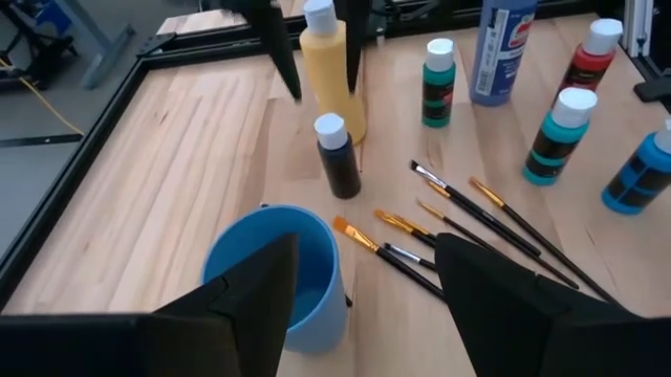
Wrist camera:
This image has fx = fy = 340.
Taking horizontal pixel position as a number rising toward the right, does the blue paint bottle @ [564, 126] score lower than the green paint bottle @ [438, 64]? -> No.
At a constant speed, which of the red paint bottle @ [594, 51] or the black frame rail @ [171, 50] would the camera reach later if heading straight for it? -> The black frame rail.
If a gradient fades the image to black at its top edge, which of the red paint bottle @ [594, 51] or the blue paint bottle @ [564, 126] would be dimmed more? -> The red paint bottle.
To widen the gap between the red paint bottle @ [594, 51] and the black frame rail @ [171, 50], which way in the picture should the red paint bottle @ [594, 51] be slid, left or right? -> Right.
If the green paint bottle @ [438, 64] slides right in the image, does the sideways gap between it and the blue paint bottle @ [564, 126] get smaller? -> Yes.
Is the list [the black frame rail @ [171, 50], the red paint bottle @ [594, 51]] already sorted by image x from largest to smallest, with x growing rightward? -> No.
